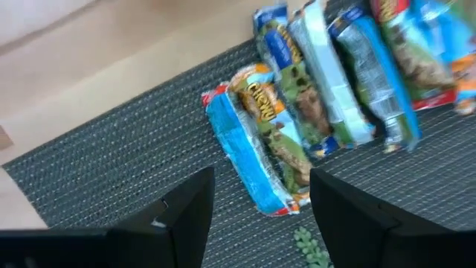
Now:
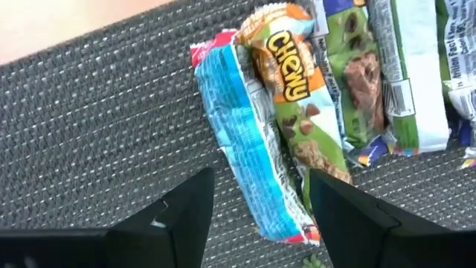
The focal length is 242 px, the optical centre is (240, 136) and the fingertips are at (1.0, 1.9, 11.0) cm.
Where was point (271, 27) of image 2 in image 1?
[247, 80]
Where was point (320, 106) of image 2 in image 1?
[284, 122]
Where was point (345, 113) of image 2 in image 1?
[301, 124]
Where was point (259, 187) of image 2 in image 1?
[253, 178]
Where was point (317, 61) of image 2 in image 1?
[278, 96]
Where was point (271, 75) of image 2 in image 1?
[251, 107]
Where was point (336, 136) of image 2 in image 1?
[297, 139]
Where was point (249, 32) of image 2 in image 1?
[235, 84]
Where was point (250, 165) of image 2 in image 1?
[246, 163]
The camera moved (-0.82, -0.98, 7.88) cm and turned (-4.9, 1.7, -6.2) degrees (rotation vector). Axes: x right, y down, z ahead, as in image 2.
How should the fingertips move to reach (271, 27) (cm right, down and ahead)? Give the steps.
Match in image 1: (247, 80)
Lens distortion: small
Without the rotation = (247, 80) rotated by (4.9, -1.7, 6.2) degrees = (247, 59)
Disparity in y = 59 − 27 = 32 px
Pixels from centre = 59 − 136 = -77 px
Depth = (focal length × move down − pixels from centre × move ahead) ÷ disparity = (242 × (-0.98) − (-77) × 7.88) ÷ 32 = (-237.16 − (-606.76)) ÷ 32 = 369.6 ÷ 32 = 11.6 cm
Right of the camera = (x − centre x) × depth ÷ focal length = (271 − 240) × 11.6 ÷ 242 = 1.5 cm
Down from the camera = (y − centre y) × depth ÷ focal length = (27 − 136) × 11.6 ÷ 242 = -5.2 cm
From the fingertips = (right, down, depth) − fingertips = (1.5, -5.2, 11.6) − (1.0, 1.9, 11.0) = (0.5, -7.1, 0.6) cm
Would closing now pinch that exact spot? no
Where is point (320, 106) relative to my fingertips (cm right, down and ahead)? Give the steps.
Match in image 1: (284, 122)
Lens distortion: small
Without the rotation = (284, 122) rotated by (4.9, -1.7, 6.2) degrees = (279, 106)
Disparity in x = 279 − 320 = -41 px
Pixels from centre = 279 − 240 = 39 px
Depth = (focal length × move right − pixels from centre × move ahead) ÷ disparity = (242 × (-0.82) − 39 × 7.88) ÷ (-41) = (-198.44 − 307.32) ÷ (-41) = -505.76 ÷ (-41) = 12.3 cm
Right of the camera = (x − centre x) × depth ÷ focal length = (320 − 240) × 12.3 ÷ 242 = 4.1 cm
Down from the camera = (y − centre y) × depth ÷ focal length = (106 − 136) × 12.3 ÷ 242 = -1.5 cm
From the fingertips = (right, down, depth) − fingertips = (4.1, -1.5, 12.3) − (1.0, 1.9, 11.0) = (3.1, -3.4, 1.3) cm
Would closing now pinch that exact spot? no
